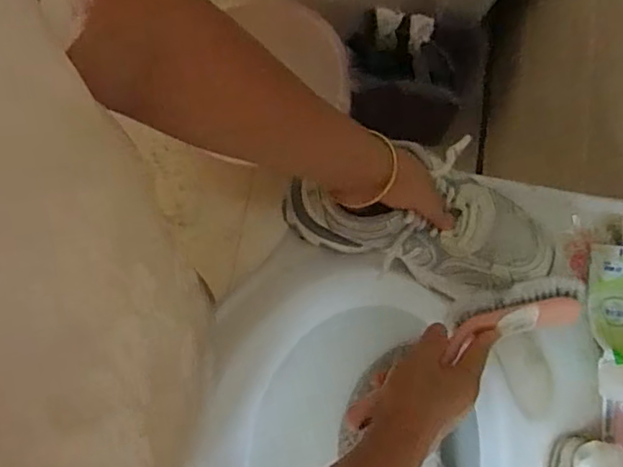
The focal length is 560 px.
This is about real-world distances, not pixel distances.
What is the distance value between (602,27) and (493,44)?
0.190 m

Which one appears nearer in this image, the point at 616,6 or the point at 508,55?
the point at 616,6

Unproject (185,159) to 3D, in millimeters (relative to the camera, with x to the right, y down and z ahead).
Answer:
(-294, -173, 1305)

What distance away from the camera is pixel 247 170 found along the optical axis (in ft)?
4.265

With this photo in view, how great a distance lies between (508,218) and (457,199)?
0.046 metres

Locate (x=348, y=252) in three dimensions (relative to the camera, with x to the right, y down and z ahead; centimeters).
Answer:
(3.5, 1.8, 53.4)

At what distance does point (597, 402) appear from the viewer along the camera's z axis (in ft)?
1.656

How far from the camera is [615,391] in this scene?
488mm

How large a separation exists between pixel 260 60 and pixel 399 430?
258 millimetres

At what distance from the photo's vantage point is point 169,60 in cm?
32.8

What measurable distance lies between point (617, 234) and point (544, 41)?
24.94 inches

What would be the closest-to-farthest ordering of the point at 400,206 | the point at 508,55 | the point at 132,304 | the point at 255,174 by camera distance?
1. the point at 132,304
2. the point at 400,206
3. the point at 508,55
4. the point at 255,174

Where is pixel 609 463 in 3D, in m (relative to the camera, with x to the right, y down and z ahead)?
(0.240, 0.186, 0.451)

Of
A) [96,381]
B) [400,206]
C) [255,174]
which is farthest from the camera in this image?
[255,174]

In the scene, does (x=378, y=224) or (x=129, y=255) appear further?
(x=378, y=224)

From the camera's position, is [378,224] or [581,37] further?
[581,37]

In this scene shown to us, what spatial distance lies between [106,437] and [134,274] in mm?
66

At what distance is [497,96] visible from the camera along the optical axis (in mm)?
1138

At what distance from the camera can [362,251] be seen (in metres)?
0.534

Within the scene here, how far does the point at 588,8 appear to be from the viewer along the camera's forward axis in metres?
0.992

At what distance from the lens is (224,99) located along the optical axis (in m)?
0.359

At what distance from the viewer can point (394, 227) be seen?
46.7cm

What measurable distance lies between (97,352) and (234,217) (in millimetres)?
1084
